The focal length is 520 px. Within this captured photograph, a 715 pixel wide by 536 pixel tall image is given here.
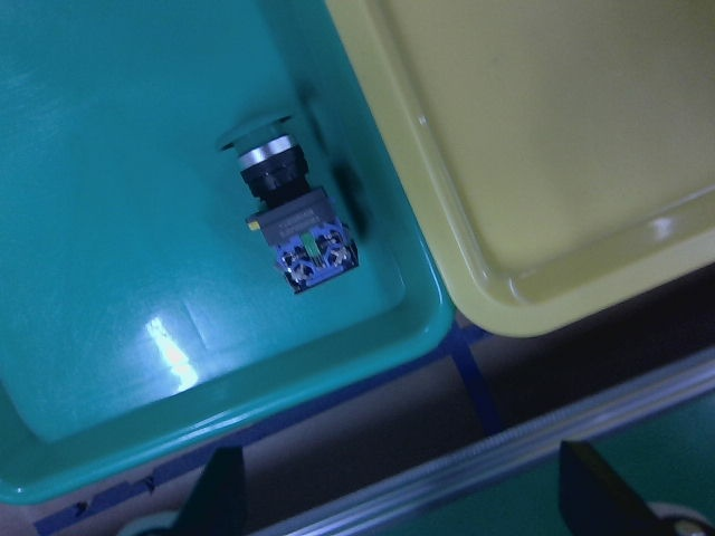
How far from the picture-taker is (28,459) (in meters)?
0.260

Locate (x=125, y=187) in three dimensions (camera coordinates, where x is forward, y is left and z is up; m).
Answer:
(0.251, 0.113, 0.039)

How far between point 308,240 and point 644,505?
156mm

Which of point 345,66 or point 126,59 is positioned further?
point 126,59

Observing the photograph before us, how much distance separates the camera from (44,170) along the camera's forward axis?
0.249 meters

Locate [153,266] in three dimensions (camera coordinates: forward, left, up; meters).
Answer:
(0.257, 0.102, 0.001)

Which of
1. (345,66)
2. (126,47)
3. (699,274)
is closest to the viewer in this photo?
(345,66)

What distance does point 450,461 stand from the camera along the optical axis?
8.79 inches

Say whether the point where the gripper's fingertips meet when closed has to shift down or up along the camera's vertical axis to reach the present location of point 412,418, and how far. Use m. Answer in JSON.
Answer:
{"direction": "down", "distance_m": 0.021}

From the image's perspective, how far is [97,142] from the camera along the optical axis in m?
0.247

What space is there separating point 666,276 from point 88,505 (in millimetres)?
313

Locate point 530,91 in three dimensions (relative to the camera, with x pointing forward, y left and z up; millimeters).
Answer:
(246, -81, 84)

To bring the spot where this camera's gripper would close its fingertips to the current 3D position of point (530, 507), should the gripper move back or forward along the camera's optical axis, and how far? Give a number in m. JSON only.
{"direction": "forward", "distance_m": 0.046}

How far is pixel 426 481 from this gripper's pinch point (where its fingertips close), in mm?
68

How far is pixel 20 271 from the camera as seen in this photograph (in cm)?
25.6

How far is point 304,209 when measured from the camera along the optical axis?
0.730 feet

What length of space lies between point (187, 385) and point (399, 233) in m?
0.133

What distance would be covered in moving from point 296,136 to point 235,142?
0.035 metres

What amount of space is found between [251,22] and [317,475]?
0.750 feet

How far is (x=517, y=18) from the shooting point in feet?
0.789

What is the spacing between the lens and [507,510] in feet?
0.677

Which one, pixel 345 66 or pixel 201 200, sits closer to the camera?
pixel 345 66

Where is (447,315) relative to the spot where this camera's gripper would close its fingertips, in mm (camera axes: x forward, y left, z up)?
(78, -28, 36)

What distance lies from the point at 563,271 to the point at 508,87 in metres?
0.091

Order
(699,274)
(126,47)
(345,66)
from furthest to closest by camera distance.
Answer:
(699,274)
(126,47)
(345,66)

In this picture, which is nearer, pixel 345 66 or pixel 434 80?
pixel 345 66

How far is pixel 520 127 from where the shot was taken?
249mm
